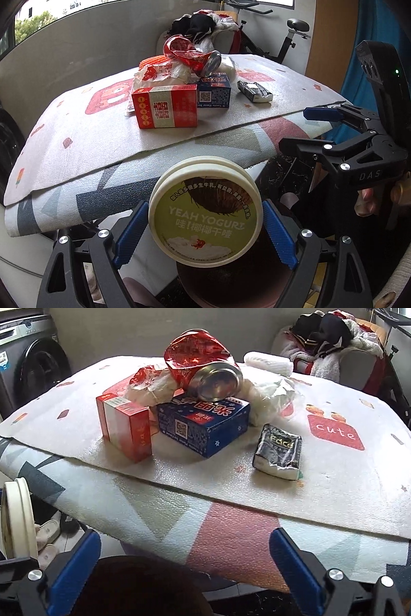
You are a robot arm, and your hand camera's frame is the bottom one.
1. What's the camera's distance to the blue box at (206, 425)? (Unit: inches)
7.9
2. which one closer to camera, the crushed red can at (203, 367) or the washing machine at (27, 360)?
crushed red can
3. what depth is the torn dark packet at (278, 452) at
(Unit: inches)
7.6
